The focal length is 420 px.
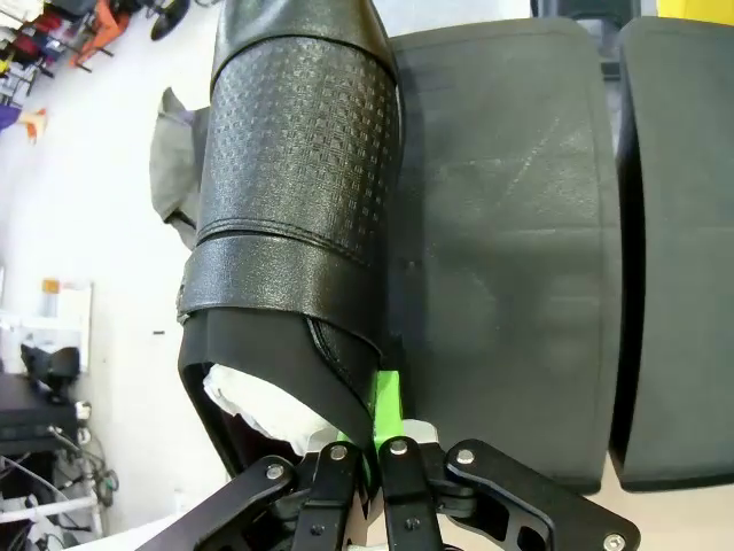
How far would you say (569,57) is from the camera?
0.555 feet

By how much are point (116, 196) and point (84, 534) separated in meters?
2.13

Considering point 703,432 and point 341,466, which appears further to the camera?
point 703,432

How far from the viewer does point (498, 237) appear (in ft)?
0.65

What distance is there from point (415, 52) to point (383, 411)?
0.18m

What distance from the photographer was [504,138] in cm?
18.9

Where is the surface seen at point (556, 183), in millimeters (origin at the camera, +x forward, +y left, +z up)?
(183, -90, 47)

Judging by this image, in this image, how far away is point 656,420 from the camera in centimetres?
17.5

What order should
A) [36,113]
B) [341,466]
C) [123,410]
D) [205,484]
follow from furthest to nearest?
[36,113] > [123,410] > [205,484] > [341,466]

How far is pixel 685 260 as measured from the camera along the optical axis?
162mm

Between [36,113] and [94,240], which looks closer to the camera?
[94,240]

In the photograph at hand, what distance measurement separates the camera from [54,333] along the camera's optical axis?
1.92 meters

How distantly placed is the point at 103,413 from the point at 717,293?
7.814ft

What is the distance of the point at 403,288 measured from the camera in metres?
0.22

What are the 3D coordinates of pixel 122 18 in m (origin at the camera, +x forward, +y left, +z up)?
(2.300, 1.868, 1.984)

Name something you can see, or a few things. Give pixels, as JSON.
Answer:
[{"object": "black textured shoe", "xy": [291, 207]}]

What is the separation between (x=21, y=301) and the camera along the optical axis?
237.6 centimetres

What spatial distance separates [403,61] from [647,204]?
145mm
